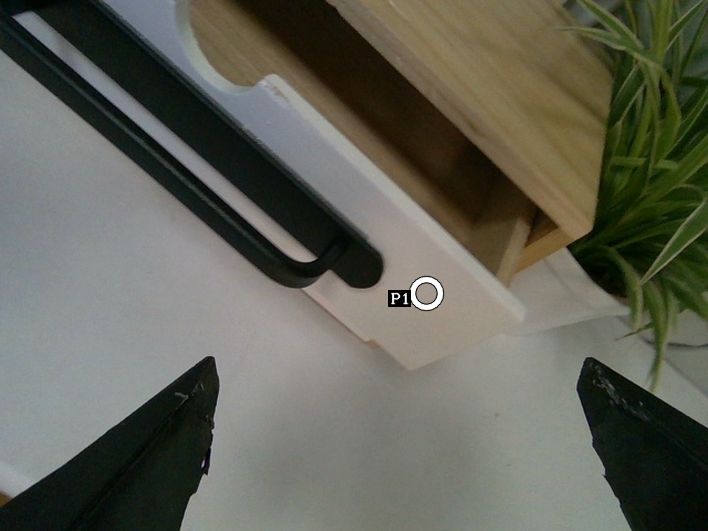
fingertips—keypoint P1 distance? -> about 9.6 cm
